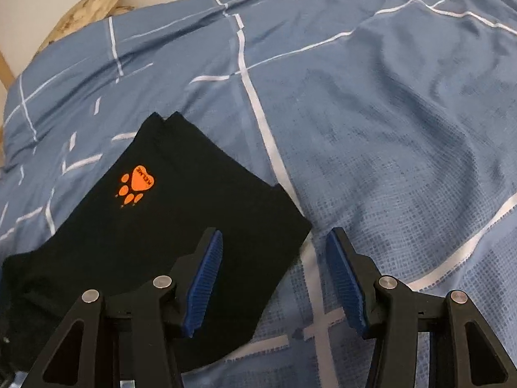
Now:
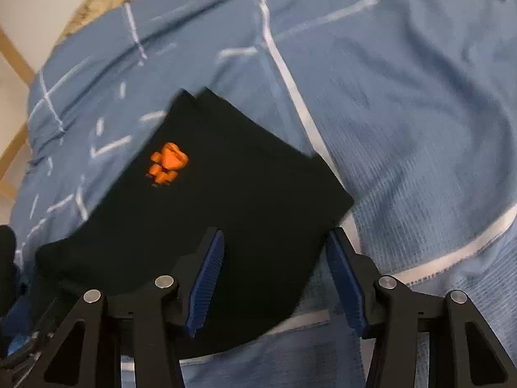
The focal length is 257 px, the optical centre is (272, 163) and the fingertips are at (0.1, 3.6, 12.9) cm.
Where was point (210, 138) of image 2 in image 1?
[178, 164]
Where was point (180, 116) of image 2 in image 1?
[151, 140]
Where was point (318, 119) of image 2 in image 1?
[284, 150]
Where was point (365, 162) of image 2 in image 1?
[327, 194]
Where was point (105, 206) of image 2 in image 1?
[72, 222]
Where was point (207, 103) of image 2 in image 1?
[178, 128]
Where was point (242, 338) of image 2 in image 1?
[203, 360]
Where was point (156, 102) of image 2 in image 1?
[129, 123]
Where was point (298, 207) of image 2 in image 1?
[258, 236]
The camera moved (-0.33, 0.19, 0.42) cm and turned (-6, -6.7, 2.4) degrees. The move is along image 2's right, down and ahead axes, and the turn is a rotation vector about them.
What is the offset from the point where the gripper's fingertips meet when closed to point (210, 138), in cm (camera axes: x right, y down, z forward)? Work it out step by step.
In image 1: (178, 164)
Lens distortion: small
Without the rotation = (178, 164) rotated by (6, 6.7, -2.4) degrees = (210, 141)
Shift in y = 141 - 138 = 3 px, too small to triangulate
Estimated depth ≈ 21.7 cm
Right of the camera ≈ -5.4 cm
Down from the camera ≈ -2.2 cm
Offset = (right, down, depth) - fingertips = (-5.4, -2.2, 21.7) - (0.1, 3.6, 12.9) = (-5.5, -5.8, 8.8) cm
Would the fingertips close on that exact spot? no
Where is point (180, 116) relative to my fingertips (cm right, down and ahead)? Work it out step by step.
In image 1: (151, 140)
Lens distortion: too large to triangulate
Estimated depth ≈ 25.2 cm
Right of the camera ≈ -9.6 cm
Down from the camera ≈ -4.9 cm
Offset = (right, down, depth) - fingertips = (-9.6, -4.9, 25.2) - (0.1, 3.6, 12.9) = (-9.7, -8.5, 12.3) cm
Would the fingertips close on that exact spot? no
